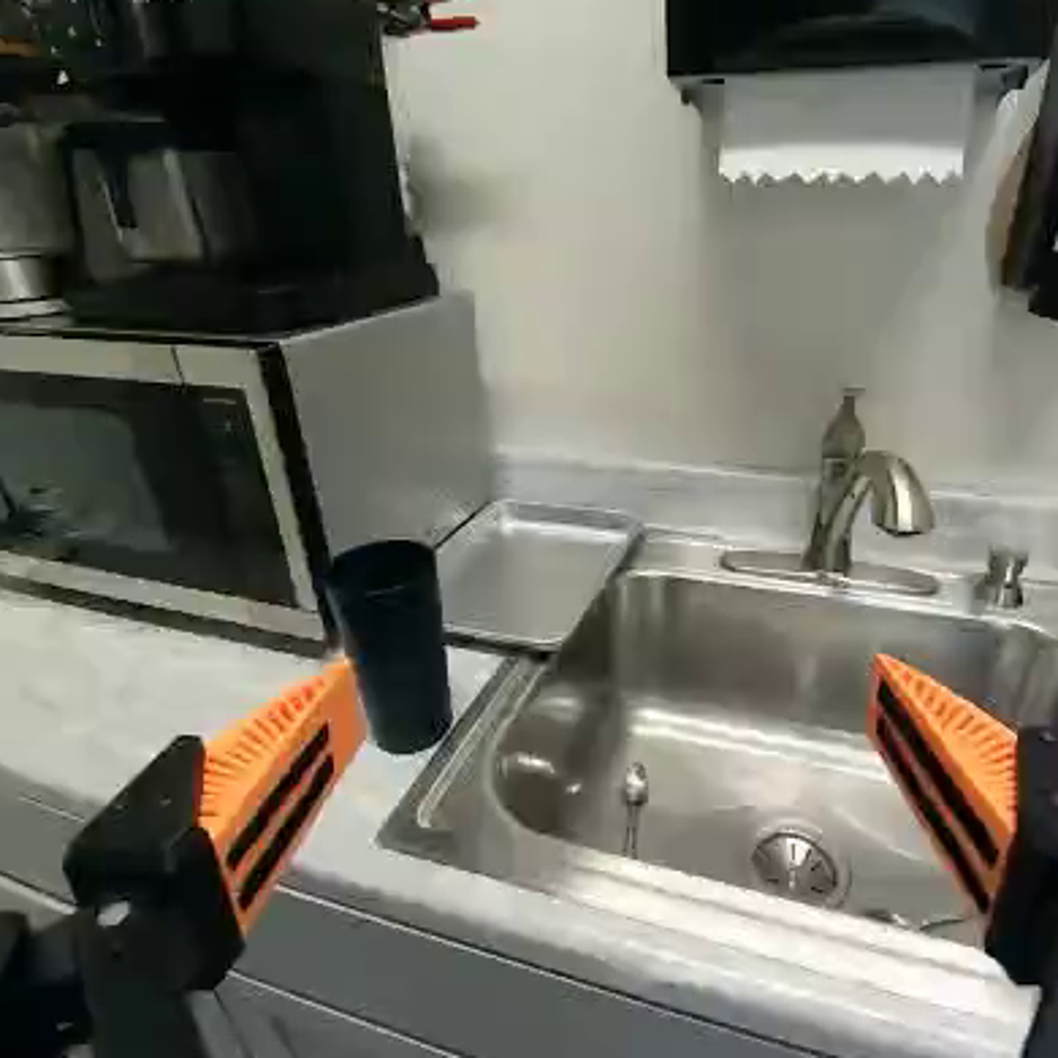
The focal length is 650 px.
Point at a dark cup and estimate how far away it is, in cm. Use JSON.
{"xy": [405, 630], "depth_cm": 50.2}
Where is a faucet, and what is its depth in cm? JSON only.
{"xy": [883, 476], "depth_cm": 58.2}
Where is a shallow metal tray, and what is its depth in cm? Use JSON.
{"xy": [524, 568], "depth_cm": 83.6}
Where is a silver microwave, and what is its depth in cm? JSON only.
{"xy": [169, 473], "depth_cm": 60.8}
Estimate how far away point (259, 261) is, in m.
0.652
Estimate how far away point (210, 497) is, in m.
0.606
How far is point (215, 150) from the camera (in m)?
0.619
